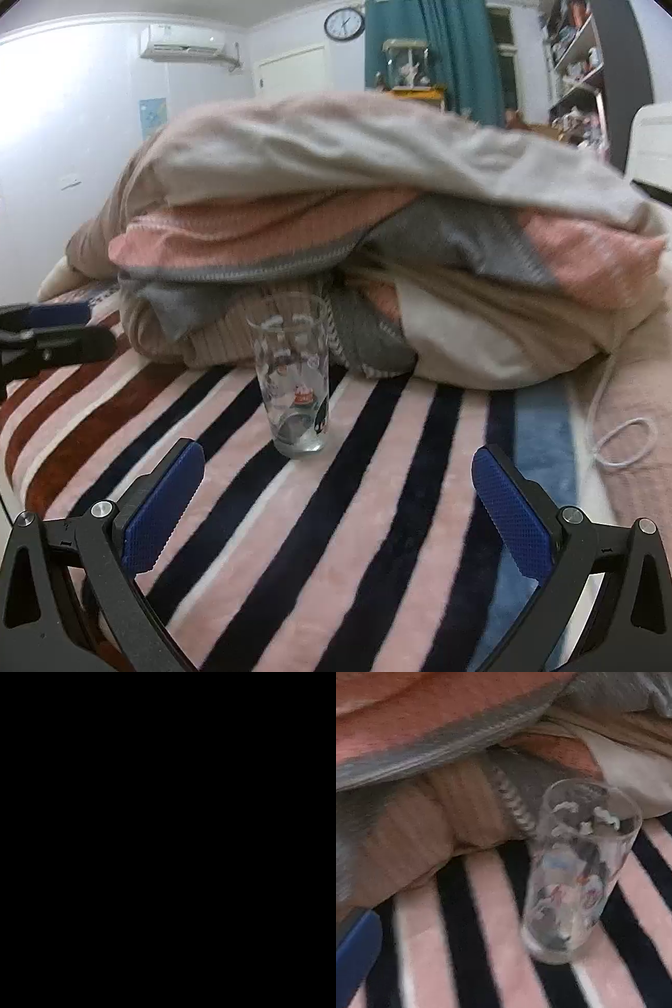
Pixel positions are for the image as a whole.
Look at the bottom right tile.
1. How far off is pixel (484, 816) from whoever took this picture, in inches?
Pixel (484, 816) sits about 12.7 inches away.
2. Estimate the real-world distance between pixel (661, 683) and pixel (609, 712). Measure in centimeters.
Roughly 6.5 centimeters.
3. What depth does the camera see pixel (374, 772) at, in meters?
Looks like 0.233 meters.
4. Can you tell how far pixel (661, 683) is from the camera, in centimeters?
About 30.0 centimeters.
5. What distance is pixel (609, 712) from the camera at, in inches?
About 12.2 inches from the camera.
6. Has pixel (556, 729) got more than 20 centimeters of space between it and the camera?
yes
